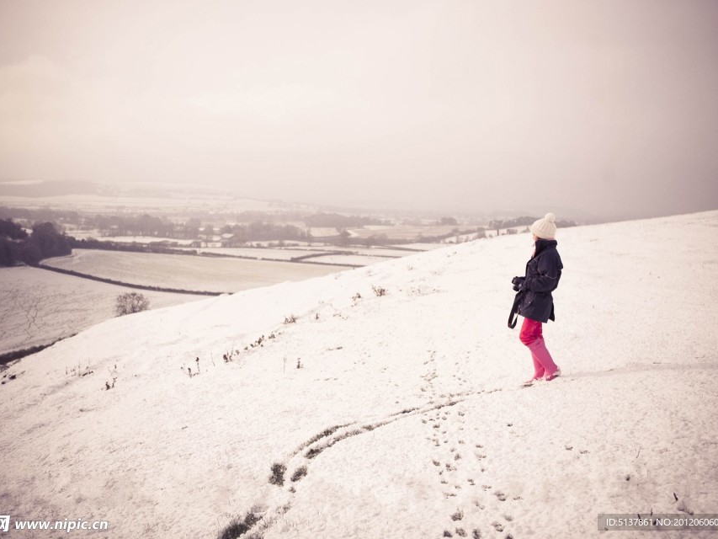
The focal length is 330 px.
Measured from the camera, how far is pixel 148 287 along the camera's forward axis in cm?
4261

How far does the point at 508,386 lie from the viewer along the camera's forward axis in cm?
613

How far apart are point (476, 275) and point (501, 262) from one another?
2.58 meters

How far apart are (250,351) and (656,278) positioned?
44.6ft

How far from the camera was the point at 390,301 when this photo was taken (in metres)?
12.2

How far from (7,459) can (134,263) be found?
186 ft

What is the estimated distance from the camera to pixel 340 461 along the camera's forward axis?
4779mm

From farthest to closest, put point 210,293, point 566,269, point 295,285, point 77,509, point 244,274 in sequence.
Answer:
point 244,274 → point 210,293 → point 295,285 → point 566,269 → point 77,509

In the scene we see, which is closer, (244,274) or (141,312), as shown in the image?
(141,312)

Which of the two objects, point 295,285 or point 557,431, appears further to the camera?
point 295,285

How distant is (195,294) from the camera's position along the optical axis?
134 feet

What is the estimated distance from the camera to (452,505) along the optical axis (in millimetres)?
3867

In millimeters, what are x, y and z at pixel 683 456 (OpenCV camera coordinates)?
(3736, 2155, 3777)

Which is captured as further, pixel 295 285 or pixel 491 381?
pixel 295 285

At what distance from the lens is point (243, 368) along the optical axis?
28.6ft

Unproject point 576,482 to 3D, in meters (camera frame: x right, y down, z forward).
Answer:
(2.49, 2.45, 3.76)

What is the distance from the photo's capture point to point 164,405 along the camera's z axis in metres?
7.23

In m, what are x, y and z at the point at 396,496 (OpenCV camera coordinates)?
(0.46, 2.83, 4.10)

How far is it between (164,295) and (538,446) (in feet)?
145

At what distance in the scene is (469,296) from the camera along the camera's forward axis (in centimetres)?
1157

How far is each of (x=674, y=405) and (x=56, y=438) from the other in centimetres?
1075

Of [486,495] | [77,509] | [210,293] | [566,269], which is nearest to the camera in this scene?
[486,495]

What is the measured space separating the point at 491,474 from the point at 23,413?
1071 centimetres
